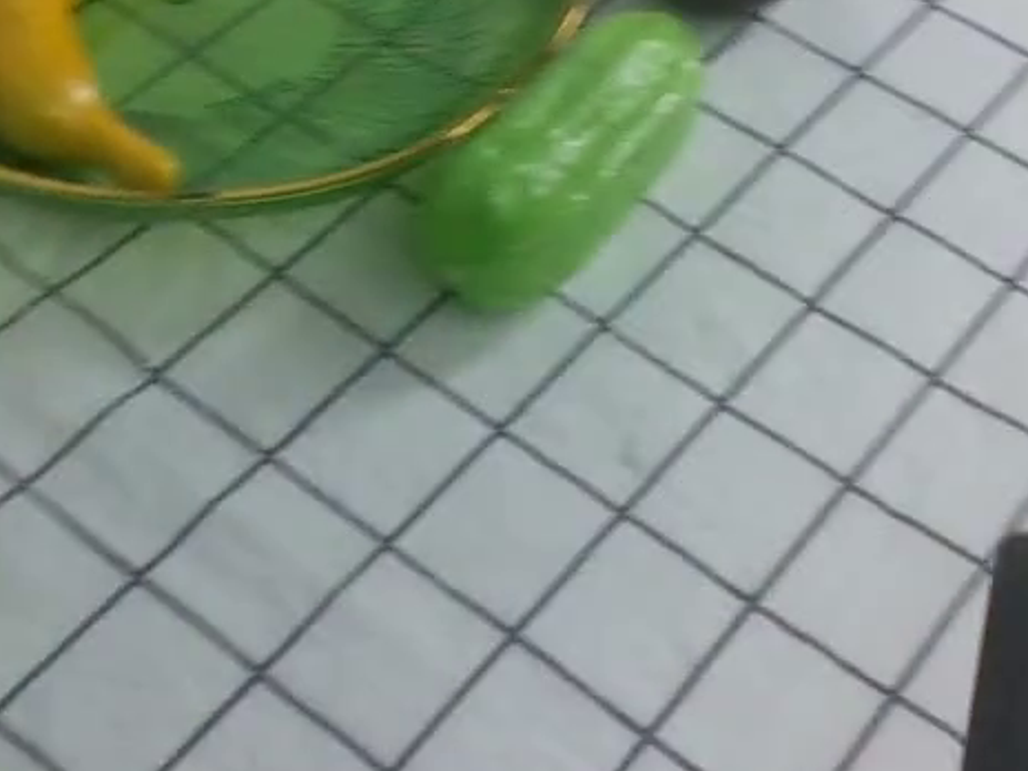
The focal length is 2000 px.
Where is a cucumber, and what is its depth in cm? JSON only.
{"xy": [539, 187], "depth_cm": 53.3}
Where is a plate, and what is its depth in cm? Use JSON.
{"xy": [322, 21], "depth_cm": 63.6}
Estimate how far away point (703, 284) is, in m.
0.571
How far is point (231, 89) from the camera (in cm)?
60.8
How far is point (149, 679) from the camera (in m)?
0.466
